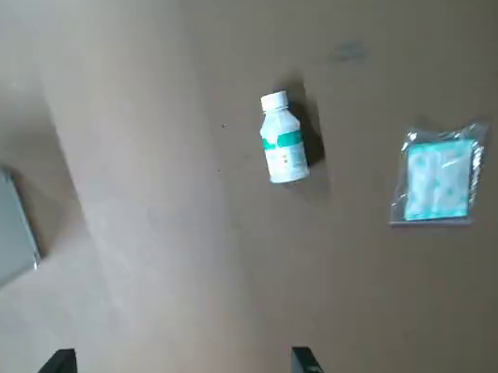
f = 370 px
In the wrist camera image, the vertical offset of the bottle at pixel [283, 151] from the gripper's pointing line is 10.5 centimetres up.
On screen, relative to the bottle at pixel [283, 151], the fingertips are lower.
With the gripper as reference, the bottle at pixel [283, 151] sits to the right.
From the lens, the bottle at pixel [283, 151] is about 40.8 centimetres away.
